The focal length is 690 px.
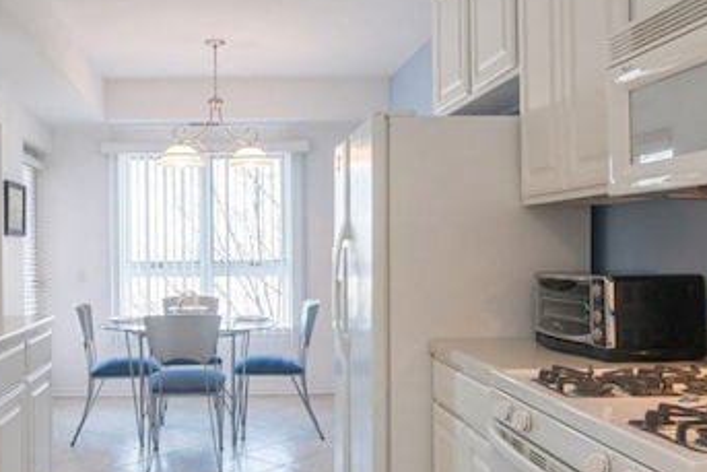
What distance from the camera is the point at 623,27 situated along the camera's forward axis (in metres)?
1.82

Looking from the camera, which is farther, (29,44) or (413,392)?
(29,44)

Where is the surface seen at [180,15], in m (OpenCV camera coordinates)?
(-0.94, -1.19, 3.66)

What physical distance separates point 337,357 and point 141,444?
1.66 m

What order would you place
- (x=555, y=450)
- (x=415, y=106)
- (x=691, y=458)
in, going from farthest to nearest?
1. (x=415, y=106)
2. (x=555, y=450)
3. (x=691, y=458)

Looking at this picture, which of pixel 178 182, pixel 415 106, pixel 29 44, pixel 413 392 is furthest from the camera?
pixel 178 182

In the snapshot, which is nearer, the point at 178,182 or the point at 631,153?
the point at 631,153

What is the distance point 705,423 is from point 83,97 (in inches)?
159

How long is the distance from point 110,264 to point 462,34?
12.0 feet

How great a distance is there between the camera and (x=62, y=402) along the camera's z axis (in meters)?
5.21

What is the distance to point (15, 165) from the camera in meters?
4.26

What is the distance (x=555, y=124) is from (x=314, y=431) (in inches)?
117

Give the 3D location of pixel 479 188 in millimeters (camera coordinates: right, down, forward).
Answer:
(413, -161, 2482)

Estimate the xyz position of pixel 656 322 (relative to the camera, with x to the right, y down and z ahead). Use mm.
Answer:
(786, 232, 2008)

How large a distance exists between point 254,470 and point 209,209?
8.26 feet

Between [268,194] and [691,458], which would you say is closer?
[691,458]

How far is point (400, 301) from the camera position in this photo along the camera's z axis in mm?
2427

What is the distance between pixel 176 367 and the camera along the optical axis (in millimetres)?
4185

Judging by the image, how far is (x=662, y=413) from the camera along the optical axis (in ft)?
4.39

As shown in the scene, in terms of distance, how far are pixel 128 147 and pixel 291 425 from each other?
256 centimetres

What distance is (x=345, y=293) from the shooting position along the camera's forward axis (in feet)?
9.37

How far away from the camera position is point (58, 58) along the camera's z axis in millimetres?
3516

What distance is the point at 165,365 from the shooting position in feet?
13.8
